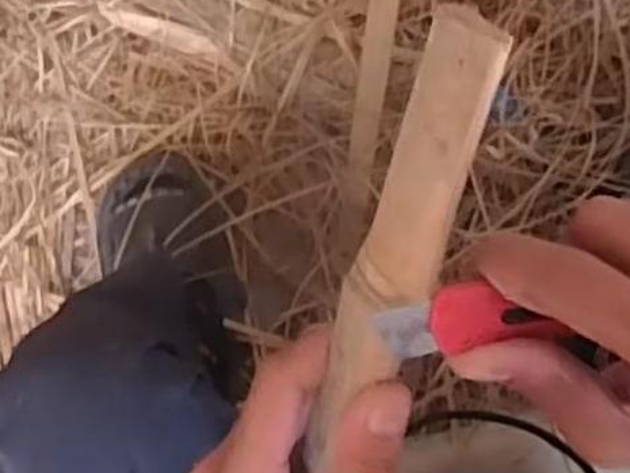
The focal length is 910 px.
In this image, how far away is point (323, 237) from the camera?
884 millimetres

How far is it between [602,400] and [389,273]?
0.083m

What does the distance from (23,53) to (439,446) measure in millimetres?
619

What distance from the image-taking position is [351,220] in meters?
0.874

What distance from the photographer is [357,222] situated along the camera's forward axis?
2.877 feet

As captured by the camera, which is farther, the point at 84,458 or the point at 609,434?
the point at 84,458

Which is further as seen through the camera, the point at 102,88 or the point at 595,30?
the point at 102,88

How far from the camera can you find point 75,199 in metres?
0.983

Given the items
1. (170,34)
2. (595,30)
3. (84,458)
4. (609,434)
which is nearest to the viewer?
(609,434)

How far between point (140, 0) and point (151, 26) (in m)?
0.030

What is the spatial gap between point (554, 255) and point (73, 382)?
9.43 inches

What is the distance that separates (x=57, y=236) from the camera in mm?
983

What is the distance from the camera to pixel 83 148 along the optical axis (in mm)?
983

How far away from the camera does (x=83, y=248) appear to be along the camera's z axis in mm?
989

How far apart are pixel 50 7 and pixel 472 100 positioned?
800mm

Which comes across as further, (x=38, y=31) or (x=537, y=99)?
(x=38, y=31)

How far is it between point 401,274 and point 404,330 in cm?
1.8

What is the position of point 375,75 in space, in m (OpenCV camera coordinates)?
(0.052, -0.139, 0.792)

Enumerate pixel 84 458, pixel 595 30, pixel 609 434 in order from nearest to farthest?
pixel 609 434 → pixel 84 458 → pixel 595 30

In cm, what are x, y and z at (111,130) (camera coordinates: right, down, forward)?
(-22.4, -11.7, 98.8)

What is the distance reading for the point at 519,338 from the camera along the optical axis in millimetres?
294

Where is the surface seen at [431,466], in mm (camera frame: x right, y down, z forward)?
(88, 175, 697)

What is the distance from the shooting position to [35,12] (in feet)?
3.139
